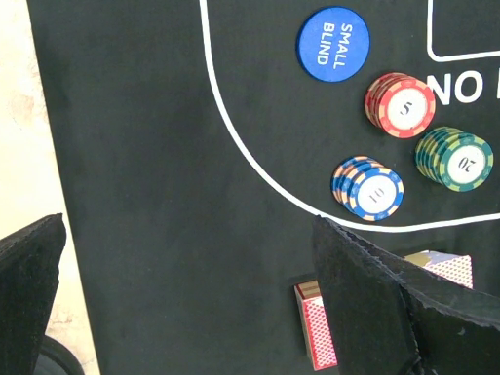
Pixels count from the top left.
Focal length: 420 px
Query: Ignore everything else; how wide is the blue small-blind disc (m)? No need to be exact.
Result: ~0.05 m
